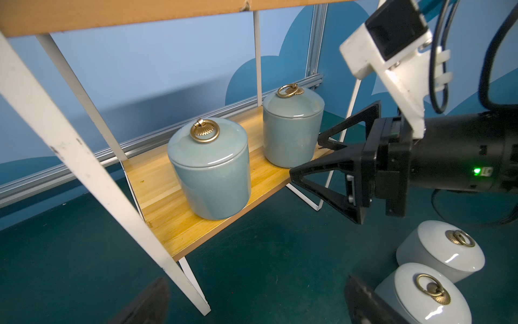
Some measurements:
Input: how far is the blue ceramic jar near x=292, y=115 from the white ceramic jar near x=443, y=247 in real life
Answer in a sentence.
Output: The direct distance between the white ceramic jar near x=443, y=247 and the blue ceramic jar near x=292, y=115 works out to 27.2 centimetres.
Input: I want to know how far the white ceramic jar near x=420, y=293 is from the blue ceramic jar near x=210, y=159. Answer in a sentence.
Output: The real-world distance between the white ceramic jar near x=420, y=293 and the blue ceramic jar near x=210, y=159 is approximately 27.9 centimetres.
